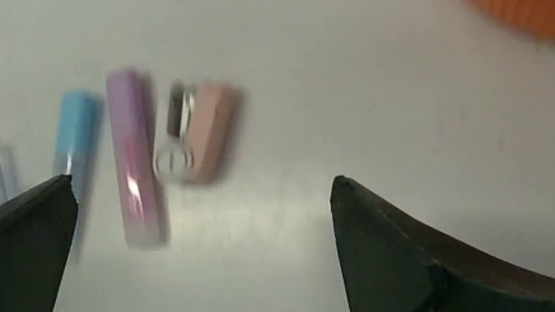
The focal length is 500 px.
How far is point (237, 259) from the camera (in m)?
0.293
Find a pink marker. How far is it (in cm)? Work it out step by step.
Position in the image: (124, 84)
Edges: (122, 70), (145, 246)
Apparent size = √((145 − 122)² + (246 − 70)²) = 177 px
Physical size ≈ 11.6 cm
Depth = focal length × physical size / apparent size = 500 × 11.6 / 177 = 32.8 cm
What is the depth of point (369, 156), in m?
0.274
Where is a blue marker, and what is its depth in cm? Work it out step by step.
Position in the image: (80, 106)
Edges: (56, 144), (92, 150)
Apparent size = √((92 − 56)² + (150 − 144)²) = 36 px
Physical size ≈ 2.5 cm
Depth = focal length × physical size / apparent size = 500 × 2.5 / 36 = 34.7 cm
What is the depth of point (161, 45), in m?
0.346
